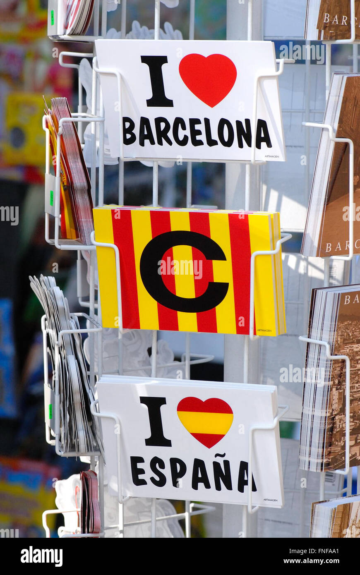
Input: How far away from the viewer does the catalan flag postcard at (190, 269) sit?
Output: About 83.2 centimeters
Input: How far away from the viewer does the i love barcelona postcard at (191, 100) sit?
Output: About 81.8 centimeters
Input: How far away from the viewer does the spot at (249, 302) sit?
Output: About 82.4 centimeters
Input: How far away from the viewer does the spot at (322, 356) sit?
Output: About 83.4 centimeters
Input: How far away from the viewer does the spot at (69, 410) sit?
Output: About 89.5 centimeters
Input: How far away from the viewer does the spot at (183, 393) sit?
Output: About 83.5 centimeters
